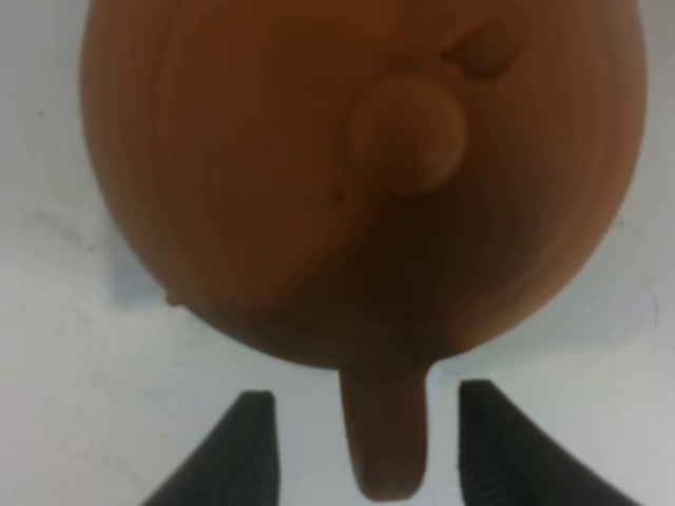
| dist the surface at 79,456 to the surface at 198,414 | 3 centimetres |
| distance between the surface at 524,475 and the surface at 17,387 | 13 centimetres |
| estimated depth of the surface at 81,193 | 15 centimetres |
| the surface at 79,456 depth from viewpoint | 17 centimetres |
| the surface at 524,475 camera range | 8 centimetres |
